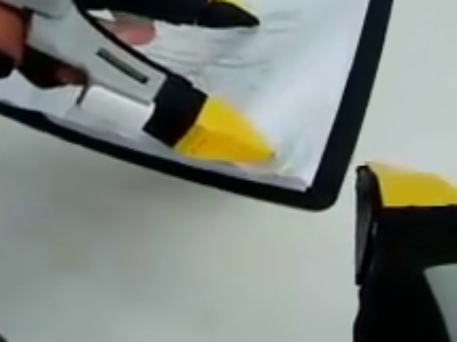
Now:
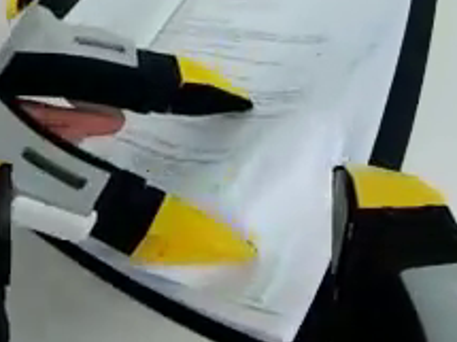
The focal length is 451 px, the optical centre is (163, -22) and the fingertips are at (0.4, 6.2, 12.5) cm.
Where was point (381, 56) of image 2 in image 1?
out of view
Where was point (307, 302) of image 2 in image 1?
[317, 160]
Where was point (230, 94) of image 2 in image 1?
[244, 12]
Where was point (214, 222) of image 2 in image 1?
[241, 120]
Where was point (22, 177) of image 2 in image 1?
[99, 71]
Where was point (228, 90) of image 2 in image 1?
[243, 8]
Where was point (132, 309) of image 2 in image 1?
[171, 182]
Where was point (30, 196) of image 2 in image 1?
[106, 87]
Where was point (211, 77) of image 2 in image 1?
out of view
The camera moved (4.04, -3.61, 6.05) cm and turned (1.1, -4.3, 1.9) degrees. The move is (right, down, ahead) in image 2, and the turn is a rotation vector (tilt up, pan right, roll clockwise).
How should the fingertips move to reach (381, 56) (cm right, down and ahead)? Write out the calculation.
Match in image 1: out of view, so can't triangulate
Estimated depth ≈ 21.6 cm
Right of the camera ≈ 11.5 cm
Down from the camera ≈ 4.1 cm
From the fingertips = (right, down, depth) - fingertips = (11.5, 4.1, 21.6) - (0.4, 6.2, 12.5) = (11.1, -2.1, 9.1) cm
Is that point where the fingertips would close? no
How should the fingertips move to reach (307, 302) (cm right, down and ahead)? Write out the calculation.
Match in image 1: (317, 160)
Lens distortion: too large to triangulate
Estimated depth ≈ 13.3 cm
Right of the camera ≈ 5.5 cm
Down from the camera ≈ 12.5 cm
From the fingertips = (right, down, depth) - fingertips = (5.5, 12.5, 13.3) - (0.4, 6.2, 12.5) = (5.1, 6.3, 0.8) cm
Is that point where the fingertips would close? no
